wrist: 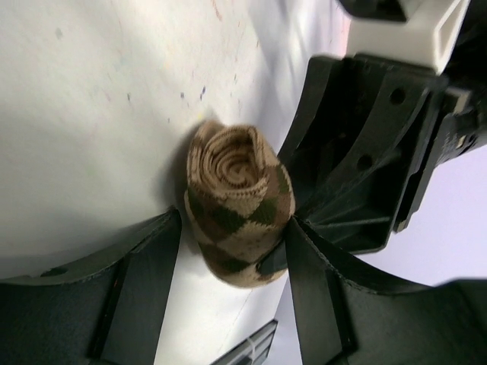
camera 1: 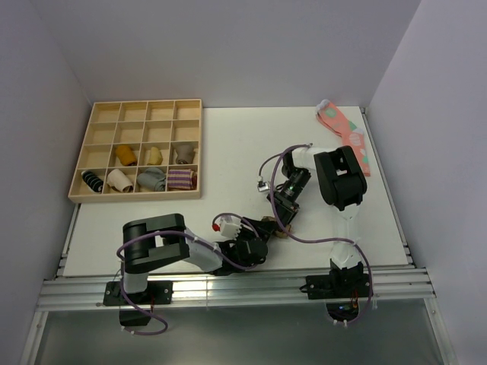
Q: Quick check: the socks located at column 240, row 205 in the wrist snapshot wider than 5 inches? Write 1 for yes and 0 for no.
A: 0
